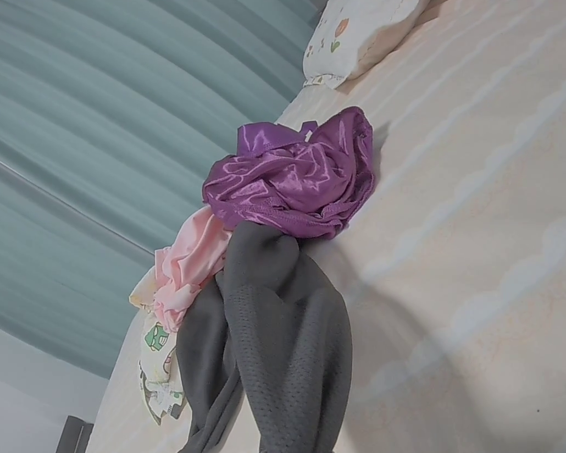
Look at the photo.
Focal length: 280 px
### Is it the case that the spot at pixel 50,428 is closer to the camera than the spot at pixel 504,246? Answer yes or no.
no

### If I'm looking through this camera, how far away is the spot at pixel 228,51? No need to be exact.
Its depth is about 1.33 m.

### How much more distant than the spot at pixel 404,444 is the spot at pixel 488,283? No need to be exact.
Depth difference is 0.02 m.

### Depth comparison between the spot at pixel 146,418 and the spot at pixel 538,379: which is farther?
The spot at pixel 146,418 is more distant.

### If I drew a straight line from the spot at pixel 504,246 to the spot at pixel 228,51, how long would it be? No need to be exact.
I'd say 1.53 m.

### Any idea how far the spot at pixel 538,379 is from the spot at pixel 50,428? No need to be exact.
Somewhere around 3.16 m.

